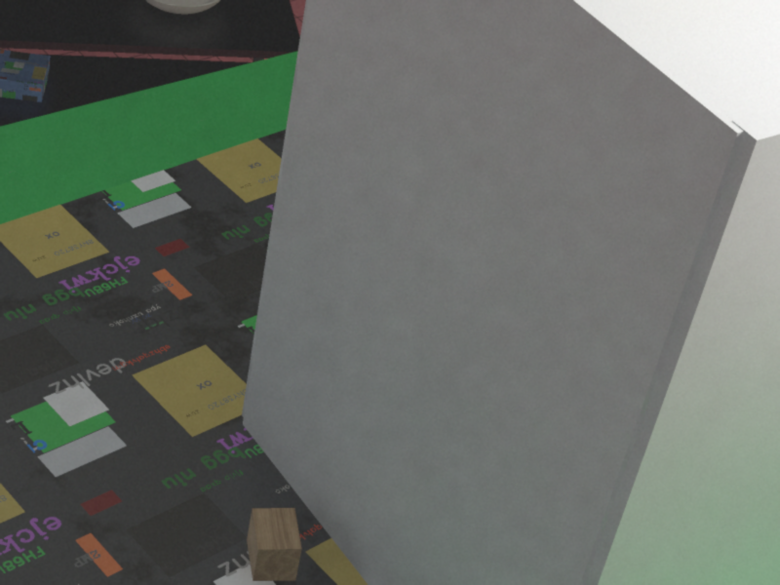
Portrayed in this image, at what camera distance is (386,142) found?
87.0cm

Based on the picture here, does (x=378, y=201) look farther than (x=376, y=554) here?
No

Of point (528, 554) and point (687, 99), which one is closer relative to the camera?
point (687, 99)

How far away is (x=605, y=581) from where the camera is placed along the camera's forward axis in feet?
2.696

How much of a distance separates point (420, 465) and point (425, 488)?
0.013 metres

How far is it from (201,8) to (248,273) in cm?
102.8

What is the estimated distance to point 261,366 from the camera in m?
1.044

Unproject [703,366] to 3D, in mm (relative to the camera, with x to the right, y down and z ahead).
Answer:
(134, 31, 747)

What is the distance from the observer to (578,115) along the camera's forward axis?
0.741 metres

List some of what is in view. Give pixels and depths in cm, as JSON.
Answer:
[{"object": "block", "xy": [274, 544], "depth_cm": 97.6}]

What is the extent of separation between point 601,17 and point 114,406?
47.9 centimetres

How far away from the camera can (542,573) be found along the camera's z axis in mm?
849

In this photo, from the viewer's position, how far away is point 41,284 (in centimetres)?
115.6

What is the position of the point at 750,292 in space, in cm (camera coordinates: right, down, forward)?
(15.1, 0.0, 73.1)

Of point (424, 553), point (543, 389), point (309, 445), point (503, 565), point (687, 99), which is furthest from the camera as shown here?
point (309, 445)

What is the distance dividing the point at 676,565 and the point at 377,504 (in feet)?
0.609

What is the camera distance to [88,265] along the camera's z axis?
1179 millimetres

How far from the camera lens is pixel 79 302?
1.148m
